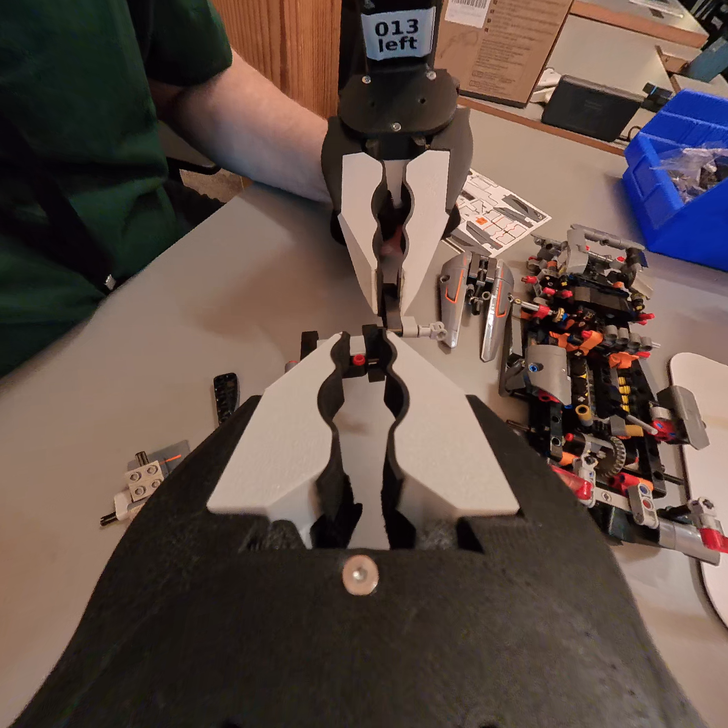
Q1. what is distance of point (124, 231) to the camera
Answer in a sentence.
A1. From the viewpoint of this photo, point (124, 231) is 245 millimeters away.

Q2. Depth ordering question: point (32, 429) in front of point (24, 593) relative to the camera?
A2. No

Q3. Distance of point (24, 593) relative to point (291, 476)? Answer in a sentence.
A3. The segment joining point (291, 476) and point (24, 593) has a length of 190 millimeters.

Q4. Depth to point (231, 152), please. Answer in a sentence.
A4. Measured from the camera, point (231, 152) is 324 millimeters away.

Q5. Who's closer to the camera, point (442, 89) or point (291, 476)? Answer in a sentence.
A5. Of point (442, 89) and point (291, 476), the camera is closer to point (291, 476).

